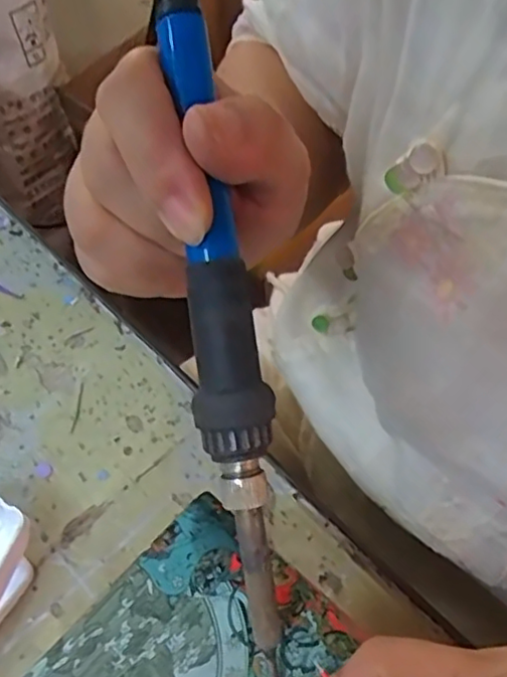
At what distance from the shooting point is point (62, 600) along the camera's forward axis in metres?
0.286

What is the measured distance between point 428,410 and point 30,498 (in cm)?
19.3

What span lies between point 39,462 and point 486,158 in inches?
9.56

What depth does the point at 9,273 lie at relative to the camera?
1.242 ft

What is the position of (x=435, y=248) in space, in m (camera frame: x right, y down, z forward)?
(0.069, -0.034, 0.246)

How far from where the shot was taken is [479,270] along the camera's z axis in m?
0.229

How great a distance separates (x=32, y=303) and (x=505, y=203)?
0.258m

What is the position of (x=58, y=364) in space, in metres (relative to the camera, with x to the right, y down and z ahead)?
(-0.105, 0.014, 0.345)

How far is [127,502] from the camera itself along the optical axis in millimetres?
306

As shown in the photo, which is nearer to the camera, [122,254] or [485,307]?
[122,254]

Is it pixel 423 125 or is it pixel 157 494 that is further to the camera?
pixel 157 494

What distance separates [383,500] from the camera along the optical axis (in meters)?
0.323

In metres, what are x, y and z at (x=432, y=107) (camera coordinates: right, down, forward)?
(0.064, -0.083, 0.236)

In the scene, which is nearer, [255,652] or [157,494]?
[255,652]

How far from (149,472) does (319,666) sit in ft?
0.487

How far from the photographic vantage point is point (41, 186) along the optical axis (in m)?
1.008

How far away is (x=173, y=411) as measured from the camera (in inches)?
13.00

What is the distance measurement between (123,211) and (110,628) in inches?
4.93

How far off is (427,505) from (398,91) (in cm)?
18.4

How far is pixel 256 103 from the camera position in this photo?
0.169 m

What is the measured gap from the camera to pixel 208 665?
188 mm

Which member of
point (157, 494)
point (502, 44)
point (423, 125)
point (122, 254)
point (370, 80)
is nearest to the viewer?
point (122, 254)

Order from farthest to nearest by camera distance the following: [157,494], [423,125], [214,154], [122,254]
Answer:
1. [157,494]
2. [423,125]
3. [122,254]
4. [214,154]
